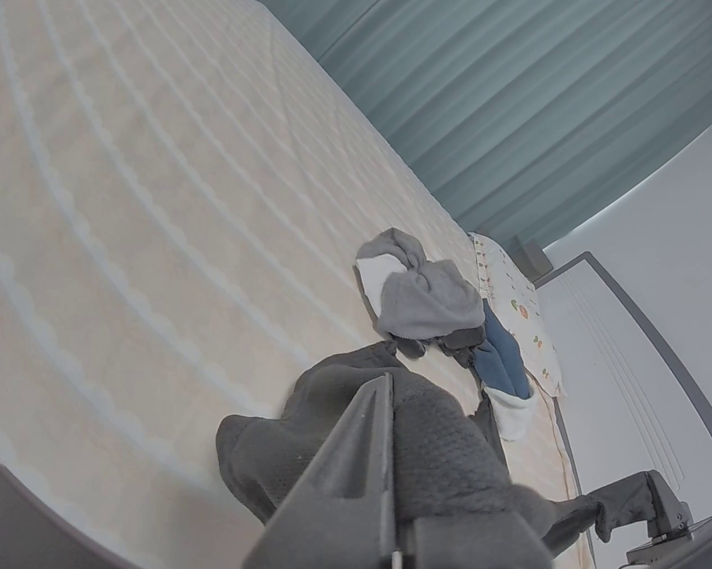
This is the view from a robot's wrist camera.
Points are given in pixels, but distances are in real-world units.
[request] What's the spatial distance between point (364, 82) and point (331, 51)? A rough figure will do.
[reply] roughly 26 cm
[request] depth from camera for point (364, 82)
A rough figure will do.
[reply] Maybe 130 cm.
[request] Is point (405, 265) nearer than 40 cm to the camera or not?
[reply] No.
